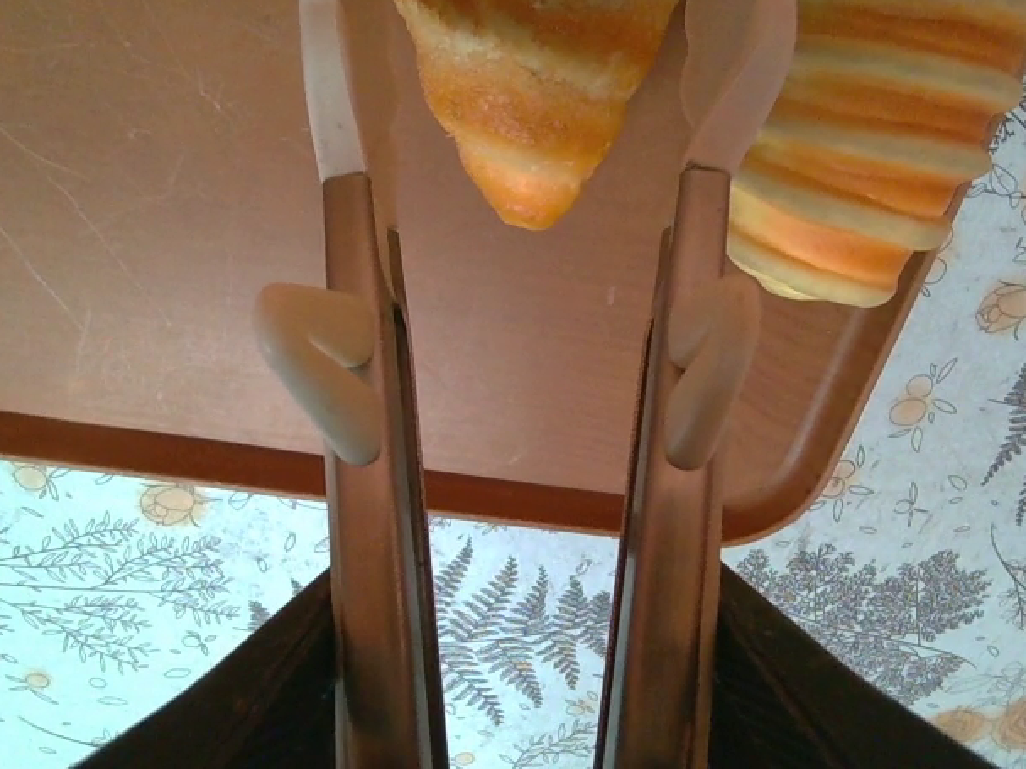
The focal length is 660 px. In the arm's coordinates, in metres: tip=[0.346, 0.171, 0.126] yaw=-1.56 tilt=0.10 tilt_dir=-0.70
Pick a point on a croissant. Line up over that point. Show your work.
Croissant: pixel (531, 93)
Going straight down, the gripper lands at: (493, 333)
Offset right in the picture ≈ 0.009 m
Offset up in the picture ≈ 0.066 m
Picture right, in the arm's axes = (cos(yaw), sin(yaw)) = (cos(-1.56), sin(-1.56)) = (0.011, -1.000)
Picture up, in the arm's axes = (-sin(yaw), cos(yaw)) = (1.000, 0.011)
Move = offset right · picture right + offset up · picture up = 0.009 · (0.011, -1.000) + 0.066 · (1.000, 0.011) = (0.066, -0.008) m
Target = tip + move = (0.346, 0.171) + (0.066, -0.008) = (0.412, 0.163) m
Distance to move = √(0.066² + (-0.008)²) = 0.066 m
Lined up to begin with (within 0.02 m)? 0.066 ≥ 0.02, so no
